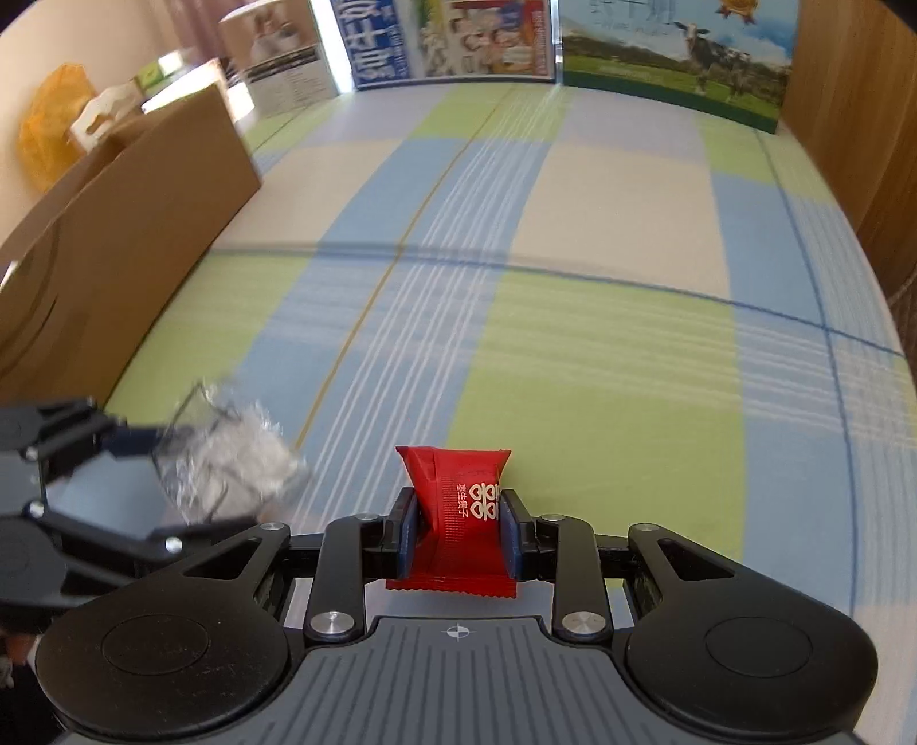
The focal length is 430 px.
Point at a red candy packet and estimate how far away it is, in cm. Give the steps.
Location: (457, 485)
Edge pixels: (451, 591), (461, 450)
Size in the image = sqrt((461 - 451)^2 + (591 - 450)^2) = 141 px
Real size: about 4.7 cm
Depth = focal length * real size / size in the image = 430 * 4.7 / 141 = 14.3 cm
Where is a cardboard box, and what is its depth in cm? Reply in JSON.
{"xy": [109, 244], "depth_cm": 22.1}
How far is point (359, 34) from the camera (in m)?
0.391
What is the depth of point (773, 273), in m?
0.228
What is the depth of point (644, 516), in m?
0.171
